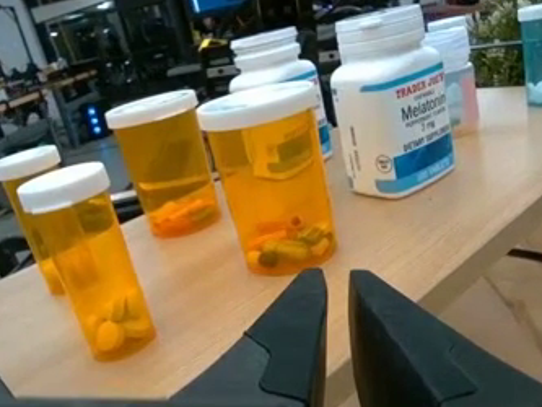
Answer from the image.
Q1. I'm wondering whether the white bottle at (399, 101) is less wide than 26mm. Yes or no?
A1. No

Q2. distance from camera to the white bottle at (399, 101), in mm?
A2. Maybe 240mm.

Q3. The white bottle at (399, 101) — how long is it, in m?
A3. Roughly 0.085m at its longest.

